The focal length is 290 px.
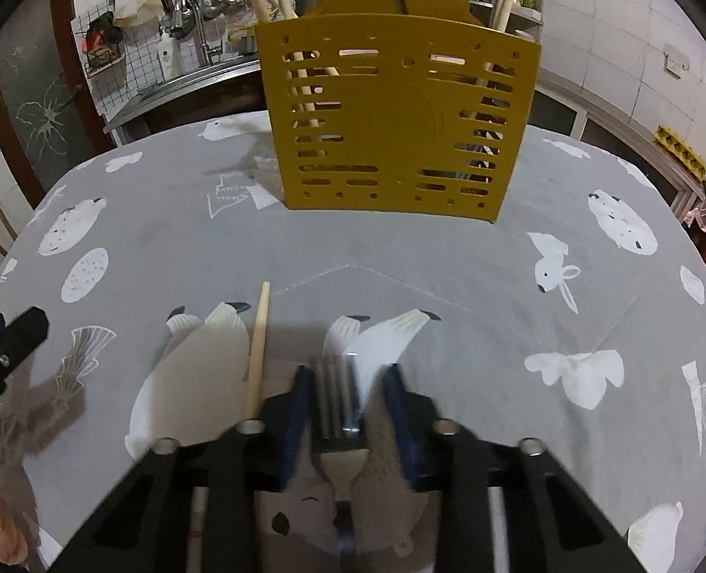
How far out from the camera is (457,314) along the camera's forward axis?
0.14m

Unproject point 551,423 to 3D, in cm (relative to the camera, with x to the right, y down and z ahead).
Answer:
(9.5, 6.4, 10.5)

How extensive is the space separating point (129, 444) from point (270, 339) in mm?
97

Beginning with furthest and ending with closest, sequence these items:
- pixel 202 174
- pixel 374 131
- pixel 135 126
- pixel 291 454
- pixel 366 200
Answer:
pixel 135 126 > pixel 202 174 > pixel 366 200 > pixel 374 131 > pixel 291 454

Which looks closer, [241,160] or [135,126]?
[241,160]

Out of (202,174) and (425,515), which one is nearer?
(425,515)

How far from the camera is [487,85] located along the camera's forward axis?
0.12m

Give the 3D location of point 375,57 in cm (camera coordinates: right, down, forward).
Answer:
(1.2, -11.6, 11.4)

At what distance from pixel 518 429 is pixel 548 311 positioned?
2.86 inches

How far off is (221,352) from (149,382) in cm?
4.7

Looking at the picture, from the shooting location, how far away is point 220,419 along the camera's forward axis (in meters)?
0.11

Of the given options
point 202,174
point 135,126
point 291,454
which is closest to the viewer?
point 291,454

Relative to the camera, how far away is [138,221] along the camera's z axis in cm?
20.0

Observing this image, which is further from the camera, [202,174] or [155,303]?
[202,174]

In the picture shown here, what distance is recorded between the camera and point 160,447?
0.06 meters

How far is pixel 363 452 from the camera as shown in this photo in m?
0.10

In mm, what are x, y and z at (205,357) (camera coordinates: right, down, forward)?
(-74, 35, 131)

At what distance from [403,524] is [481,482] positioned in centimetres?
5.6

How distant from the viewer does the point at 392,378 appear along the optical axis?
0.11 meters

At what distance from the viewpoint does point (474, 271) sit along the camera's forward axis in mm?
160

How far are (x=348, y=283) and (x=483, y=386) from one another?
3.42 inches

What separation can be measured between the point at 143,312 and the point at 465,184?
0.22 m

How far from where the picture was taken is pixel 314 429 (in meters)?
0.11
